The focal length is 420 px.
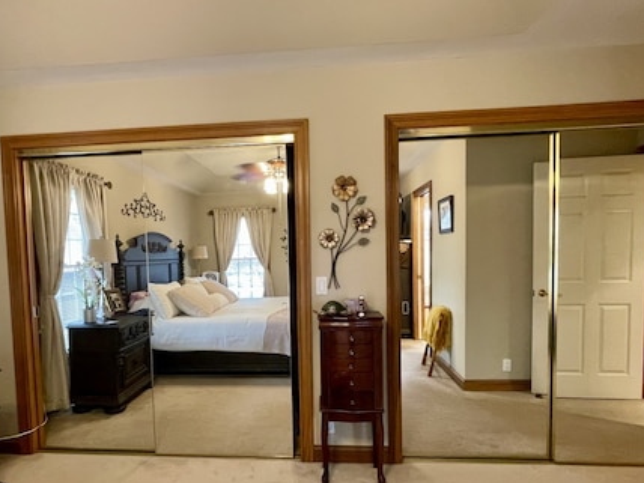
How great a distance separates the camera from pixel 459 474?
2605 mm

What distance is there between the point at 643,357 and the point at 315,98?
11.2 ft

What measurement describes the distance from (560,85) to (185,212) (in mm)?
2599

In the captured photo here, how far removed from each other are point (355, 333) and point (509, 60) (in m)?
1.93

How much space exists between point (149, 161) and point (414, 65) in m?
1.89

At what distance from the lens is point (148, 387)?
130 inches

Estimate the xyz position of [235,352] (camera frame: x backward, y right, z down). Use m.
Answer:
(-3.14, -0.68, 0.86)

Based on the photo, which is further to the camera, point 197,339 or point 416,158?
point 416,158

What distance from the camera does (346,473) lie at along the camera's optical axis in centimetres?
258

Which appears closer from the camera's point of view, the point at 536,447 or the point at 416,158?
the point at 536,447

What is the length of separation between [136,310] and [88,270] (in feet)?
1.59

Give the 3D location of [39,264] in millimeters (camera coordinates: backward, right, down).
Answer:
(-3014, -2147, 175)

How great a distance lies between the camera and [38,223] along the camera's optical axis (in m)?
3.02

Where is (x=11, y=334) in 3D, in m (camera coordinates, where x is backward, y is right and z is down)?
(-2.82, -2.26, 0.68)

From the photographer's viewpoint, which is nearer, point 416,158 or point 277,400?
point 277,400

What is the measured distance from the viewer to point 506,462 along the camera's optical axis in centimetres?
278

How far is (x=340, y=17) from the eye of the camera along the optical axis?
2518mm

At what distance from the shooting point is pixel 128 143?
9.26 ft

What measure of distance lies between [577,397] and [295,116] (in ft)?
10.5

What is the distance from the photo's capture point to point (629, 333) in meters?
3.66

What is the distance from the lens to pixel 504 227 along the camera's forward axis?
3.80 meters
